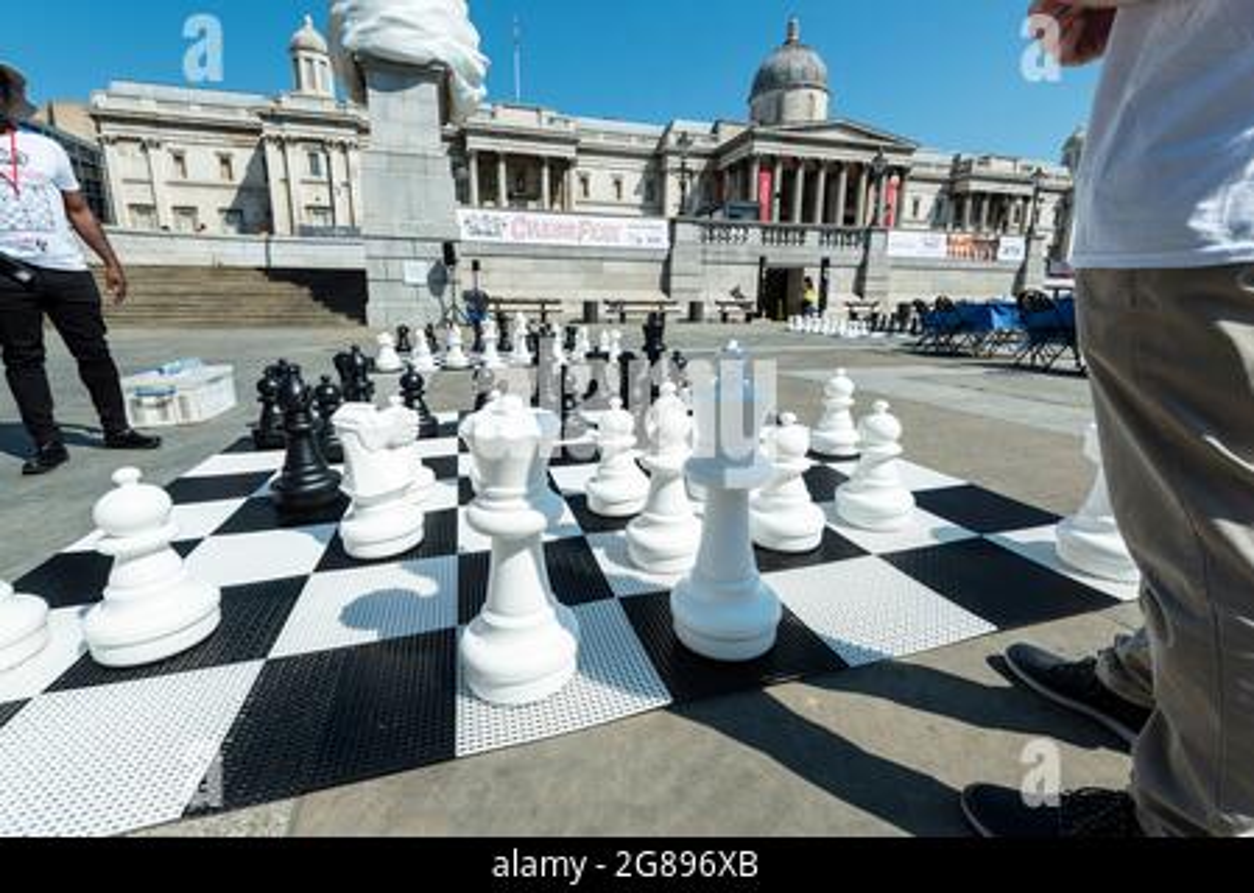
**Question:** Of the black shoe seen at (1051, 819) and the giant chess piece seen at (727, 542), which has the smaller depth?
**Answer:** the black shoe

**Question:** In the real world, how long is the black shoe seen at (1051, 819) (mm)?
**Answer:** 257 mm

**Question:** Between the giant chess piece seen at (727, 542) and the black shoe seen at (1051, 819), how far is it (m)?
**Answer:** 0.685 m

